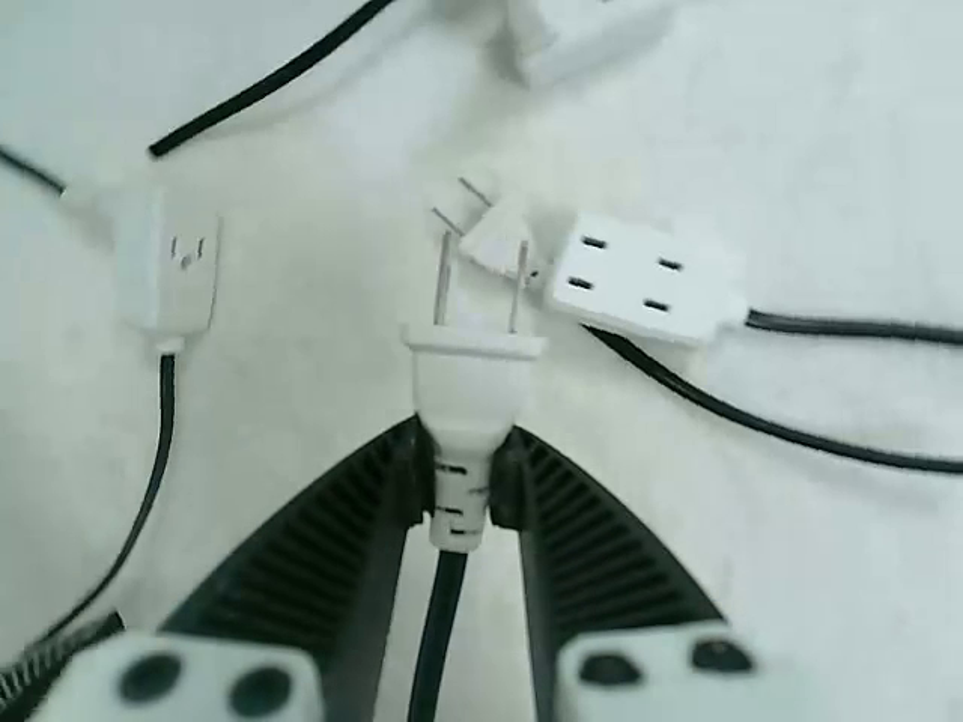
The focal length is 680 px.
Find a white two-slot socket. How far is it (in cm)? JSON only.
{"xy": [626, 279], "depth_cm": 18.8}
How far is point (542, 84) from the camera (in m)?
0.213
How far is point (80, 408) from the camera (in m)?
0.272
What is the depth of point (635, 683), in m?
0.073
